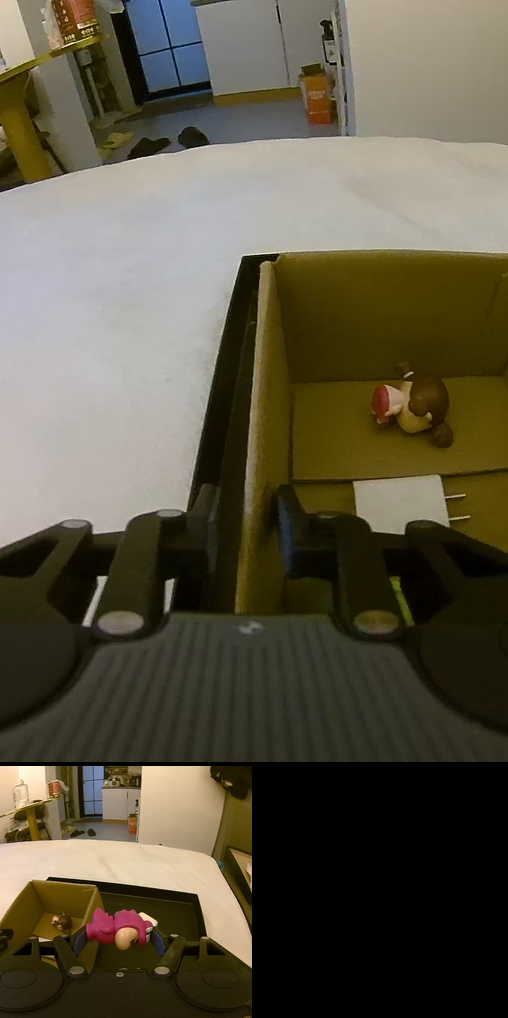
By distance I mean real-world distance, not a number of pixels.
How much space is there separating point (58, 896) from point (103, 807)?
2.62 metres

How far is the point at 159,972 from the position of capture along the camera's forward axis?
0.05 meters

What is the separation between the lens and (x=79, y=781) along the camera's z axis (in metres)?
2.35

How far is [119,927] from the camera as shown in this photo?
0.12 metres

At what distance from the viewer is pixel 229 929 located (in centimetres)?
28.8

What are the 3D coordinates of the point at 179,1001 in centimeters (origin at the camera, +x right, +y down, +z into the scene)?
(1.9, 3.8, 3.8)

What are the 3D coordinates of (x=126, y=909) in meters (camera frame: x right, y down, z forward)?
(0.001, 0.039, 0.331)

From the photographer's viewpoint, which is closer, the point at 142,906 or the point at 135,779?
the point at 142,906

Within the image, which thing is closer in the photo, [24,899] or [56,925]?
[24,899]

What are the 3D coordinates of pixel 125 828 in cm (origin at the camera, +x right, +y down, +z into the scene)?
(-1.0, -105.7, 226.1)

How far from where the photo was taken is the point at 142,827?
1446 mm

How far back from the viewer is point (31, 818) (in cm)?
84.7

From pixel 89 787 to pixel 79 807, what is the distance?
524mm

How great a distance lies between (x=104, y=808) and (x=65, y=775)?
4.367 ft

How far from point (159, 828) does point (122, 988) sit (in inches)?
62.42

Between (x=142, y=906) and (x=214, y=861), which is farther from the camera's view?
(x=214, y=861)

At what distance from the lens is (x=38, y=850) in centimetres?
60.4

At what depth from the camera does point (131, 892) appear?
1.166ft

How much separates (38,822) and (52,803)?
0.33m

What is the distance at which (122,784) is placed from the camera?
6.870ft

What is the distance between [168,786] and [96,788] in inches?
82.21

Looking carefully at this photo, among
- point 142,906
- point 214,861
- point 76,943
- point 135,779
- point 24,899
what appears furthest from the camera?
point 135,779

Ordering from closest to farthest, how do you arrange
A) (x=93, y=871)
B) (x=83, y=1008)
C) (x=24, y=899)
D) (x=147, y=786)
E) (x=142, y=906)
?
(x=83, y=1008), (x=24, y=899), (x=142, y=906), (x=93, y=871), (x=147, y=786)
